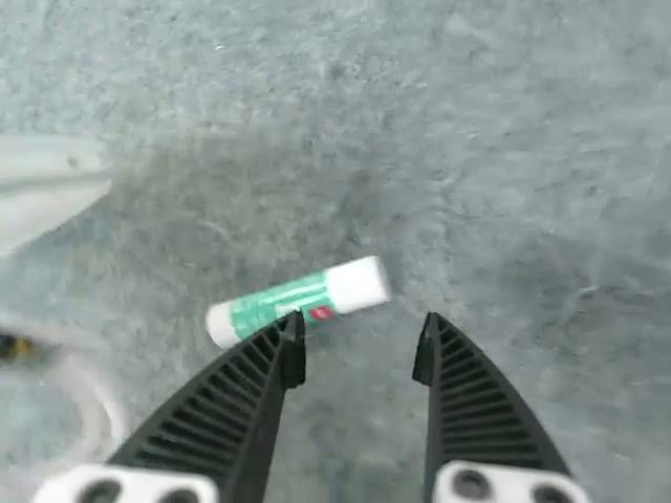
The depth of the spot at pixel (108, 121) is 0.317 m.
In the comparison between the spot at pixel (43, 95) and the spot at pixel (342, 456), the closer to the camera is the spot at pixel (342, 456).
The distance between the lens and the spot at pixel (617, 186) is 0.193 m.
The camera depth at the spot at pixel (177, 433) is 0.088 m.
The distance from the camera to the spot at pixel (531, 196) comes out to 0.205 m.
Along the camera's viewing axis, the spot at pixel (294, 256) is 0.244 m out.
The distance of the spot at pixel (617, 186) from the spot at pixel (43, 95) is about 0.374 m.
